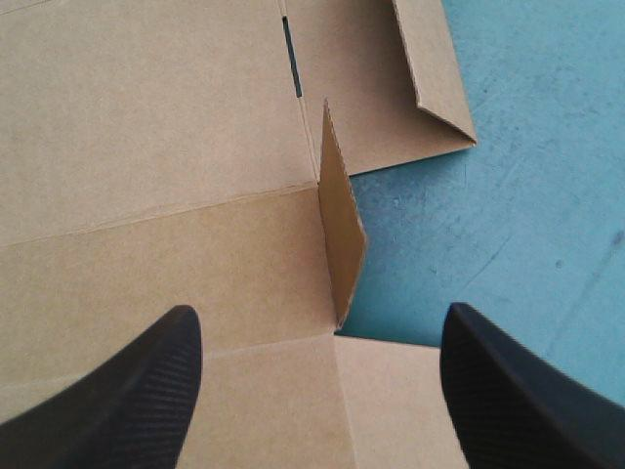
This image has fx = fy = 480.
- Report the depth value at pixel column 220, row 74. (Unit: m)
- Roughly 0.347 m from the viewpoint.
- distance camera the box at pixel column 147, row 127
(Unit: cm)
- Depth: 34.6 cm.
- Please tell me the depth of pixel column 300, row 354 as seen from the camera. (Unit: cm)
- About 30.4 cm.
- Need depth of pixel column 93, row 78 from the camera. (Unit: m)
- Looks like 0.359 m.
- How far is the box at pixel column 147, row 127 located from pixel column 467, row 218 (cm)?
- It's about 22.8 cm.
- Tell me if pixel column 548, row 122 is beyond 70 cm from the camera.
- Nope.
